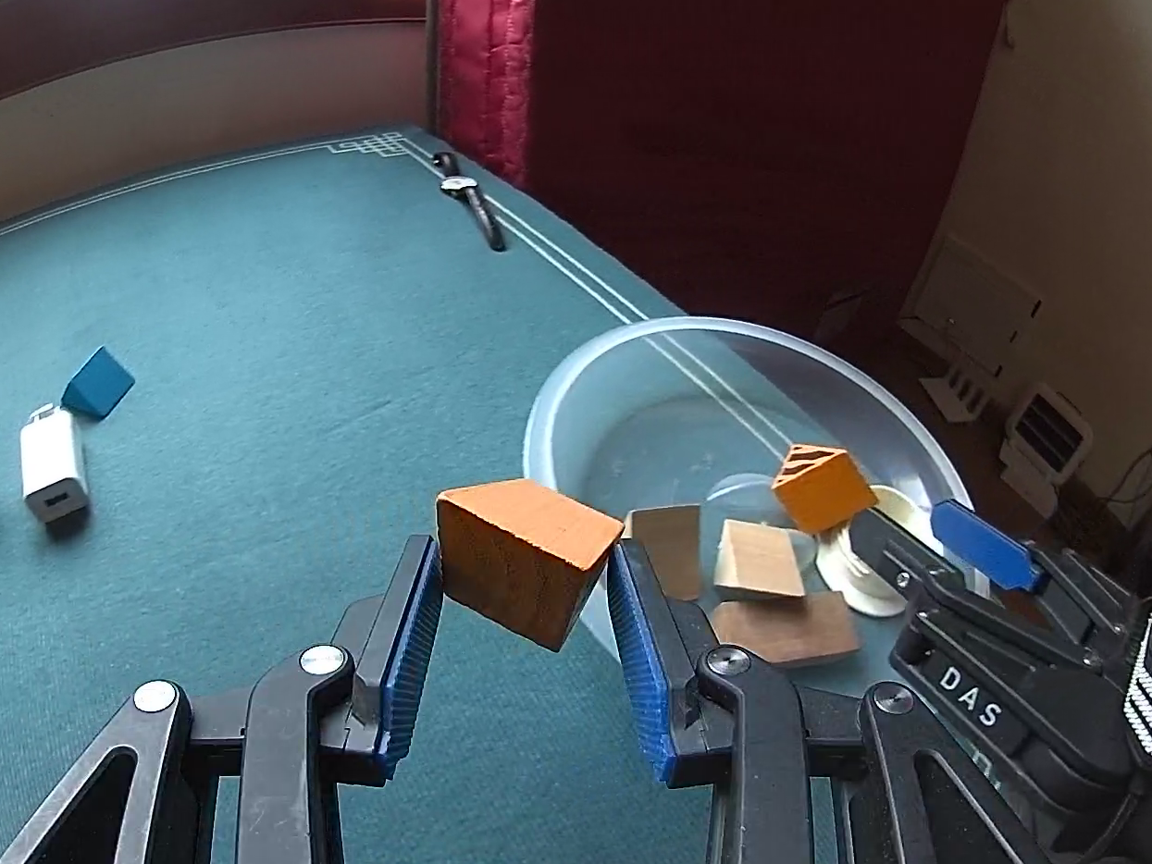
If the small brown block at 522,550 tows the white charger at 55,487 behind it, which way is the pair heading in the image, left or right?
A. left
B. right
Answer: B
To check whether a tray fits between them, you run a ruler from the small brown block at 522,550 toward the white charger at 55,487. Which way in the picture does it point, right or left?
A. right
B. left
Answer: B
